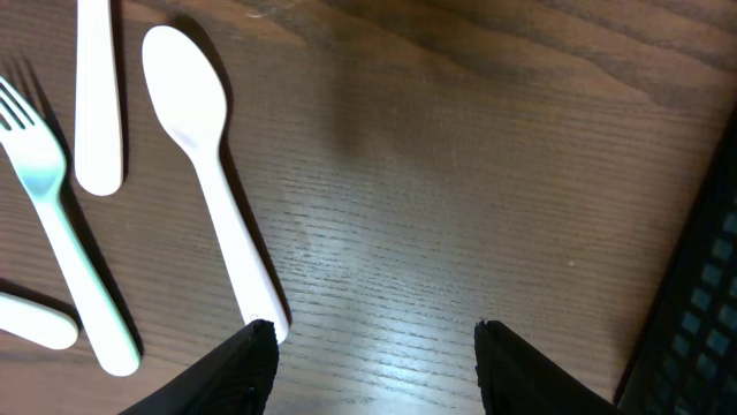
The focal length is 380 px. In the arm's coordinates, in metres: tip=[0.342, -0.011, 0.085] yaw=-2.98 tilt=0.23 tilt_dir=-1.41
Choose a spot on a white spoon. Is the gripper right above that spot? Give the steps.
White spoon: at (219, 183)
Where the gripper would land: (369, 232)
Error right in the picture ≈ -0.072 m
Error up in the picture ≈ 0.024 m
Picture right, in the arm's axes = (cos(yaw), sin(yaw)) = (cos(-2.98), sin(-2.98)) = (-0.987, -0.161)
Picture up, in the arm's axes = (-sin(yaw), cos(yaw)) = (0.161, -0.987)
Move = error right × picture right + error up × picture up = -0.072 × (-0.987, -0.161) + 0.024 × (0.161, -0.987) = (0.075, -0.012) m
Goal = tip + move = (0.342, -0.011) + (0.075, -0.012) = (0.417, -0.023) m
Length of the move = √(0.075² + (-0.012)²) = 0.076 m
Lined up (within 0.02 m)? 0.076 ≥ 0.02, so no
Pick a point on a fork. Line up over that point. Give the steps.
Fork: at (58, 219)
Where the gripper would land: (369, 232)
Error right in the picture ≈ -0.154 m
Error up in the picture ≈ 0.006 m
Picture right, in the arm's axes = (cos(yaw), sin(yaw)) = (cos(-2.98), sin(-2.98)) = (-0.987, -0.161)
Picture up, in the arm's axes = (-sin(yaw), cos(yaw)) = (0.161, -0.987)
Move = error right × picture right + error up × picture up = -0.154 × (-0.987, -0.161) + 0.006 × (0.161, -0.987) = (0.153, 0.019) m
Goal = tip + move = (0.342, -0.011) + (0.153, 0.019) = (0.495, 0.008) m
Length of the move = √(0.153² + 0.019²) = 0.154 m
Already lined up (within 0.02 m)? 0.154 ≥ 0.02, so no
